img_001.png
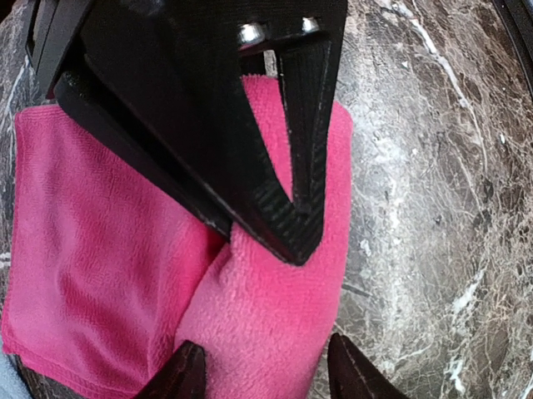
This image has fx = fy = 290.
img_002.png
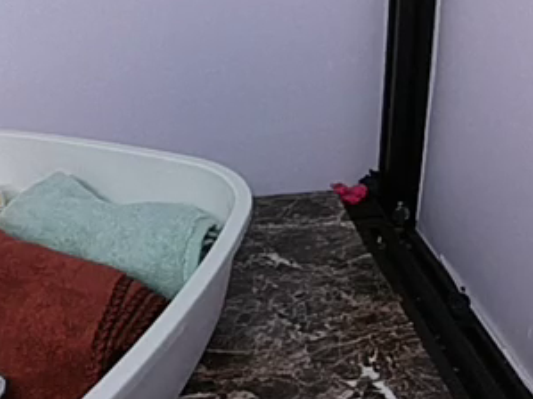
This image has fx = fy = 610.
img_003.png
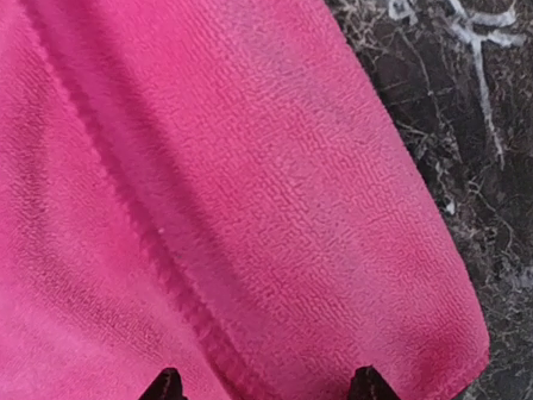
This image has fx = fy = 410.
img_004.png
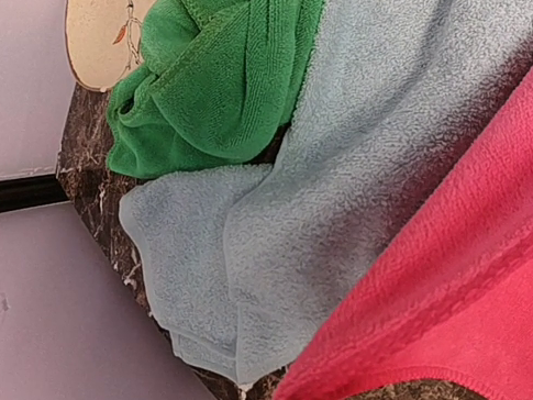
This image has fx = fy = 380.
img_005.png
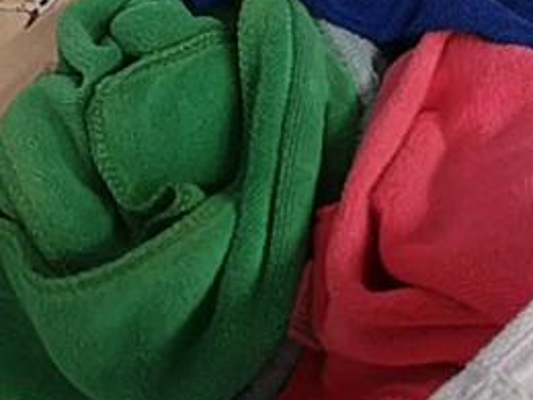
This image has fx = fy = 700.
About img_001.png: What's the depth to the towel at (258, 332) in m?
I'd say 0.076 meters.
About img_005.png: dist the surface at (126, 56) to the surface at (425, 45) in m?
About 0.102 meters apart.
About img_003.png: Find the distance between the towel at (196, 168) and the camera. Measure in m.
Around 0.101 meters.
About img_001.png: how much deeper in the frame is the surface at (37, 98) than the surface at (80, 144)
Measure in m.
The surface at (37, 98) is 0.022 meters farther back.
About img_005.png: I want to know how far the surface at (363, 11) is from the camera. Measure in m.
0.254 meters, roughly.
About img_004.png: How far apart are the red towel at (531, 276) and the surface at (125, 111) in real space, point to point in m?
It's about 0.267 meters.
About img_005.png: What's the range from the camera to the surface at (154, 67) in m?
Its depth is about 0.220 meters.
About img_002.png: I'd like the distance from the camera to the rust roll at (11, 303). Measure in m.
Looks like 0.252 meters.
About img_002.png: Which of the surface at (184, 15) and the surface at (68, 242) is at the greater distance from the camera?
I'd go with the surface at (184, 15).
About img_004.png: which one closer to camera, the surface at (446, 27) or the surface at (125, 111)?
Looks like the surface at (446, 27).
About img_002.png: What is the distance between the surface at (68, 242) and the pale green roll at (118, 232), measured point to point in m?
Around 0.031 meters.
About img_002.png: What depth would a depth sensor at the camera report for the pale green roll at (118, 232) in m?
Approximately 0.313 meters.
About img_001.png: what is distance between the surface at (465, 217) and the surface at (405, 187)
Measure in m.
Straight line: 0.038 meters.
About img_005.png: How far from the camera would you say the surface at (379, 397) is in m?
Looks like 0.195 meters.
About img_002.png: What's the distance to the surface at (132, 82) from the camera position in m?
The camera is 0.471 meters from the surface at (132, 82).
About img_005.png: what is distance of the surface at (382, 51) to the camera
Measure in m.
Around 0.255 meters.
